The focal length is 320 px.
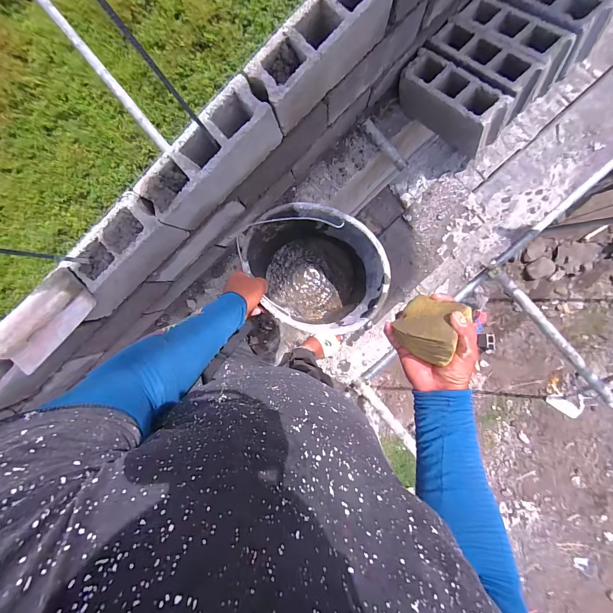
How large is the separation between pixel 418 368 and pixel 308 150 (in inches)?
37.30

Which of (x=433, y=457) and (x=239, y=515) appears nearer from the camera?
(x=239, y=515)

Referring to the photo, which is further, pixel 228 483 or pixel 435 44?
pixel 435 44

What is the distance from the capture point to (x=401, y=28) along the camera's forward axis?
923 millimetres

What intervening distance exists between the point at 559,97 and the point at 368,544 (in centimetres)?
157.2

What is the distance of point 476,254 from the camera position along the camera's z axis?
127.1 cm

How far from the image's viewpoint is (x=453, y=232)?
1248 mm

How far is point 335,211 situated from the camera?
0.617 metres

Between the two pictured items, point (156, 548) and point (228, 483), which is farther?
point (228, 483)

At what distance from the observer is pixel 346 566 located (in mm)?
186

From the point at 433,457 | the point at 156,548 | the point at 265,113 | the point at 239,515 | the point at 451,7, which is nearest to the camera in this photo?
the point at 156,548

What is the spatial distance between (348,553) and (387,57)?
1277mm

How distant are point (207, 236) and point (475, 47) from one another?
1.117 meters

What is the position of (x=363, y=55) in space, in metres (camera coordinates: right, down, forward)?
(0.161, -0.719, 0.891)

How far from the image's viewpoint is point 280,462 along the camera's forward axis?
0.215m

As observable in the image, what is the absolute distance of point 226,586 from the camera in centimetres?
13.9

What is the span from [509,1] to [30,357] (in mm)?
1860

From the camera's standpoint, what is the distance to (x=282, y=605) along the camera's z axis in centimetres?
14.8

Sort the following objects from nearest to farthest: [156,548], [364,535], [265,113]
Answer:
[156,548] → [364,535] → [265,113]

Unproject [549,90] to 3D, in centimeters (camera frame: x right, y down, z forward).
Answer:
(88.2, -78.8, 116.3)

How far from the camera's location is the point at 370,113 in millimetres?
1306

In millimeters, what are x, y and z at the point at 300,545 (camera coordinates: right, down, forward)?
(-3, 131, 177)

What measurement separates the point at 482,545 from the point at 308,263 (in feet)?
1.977
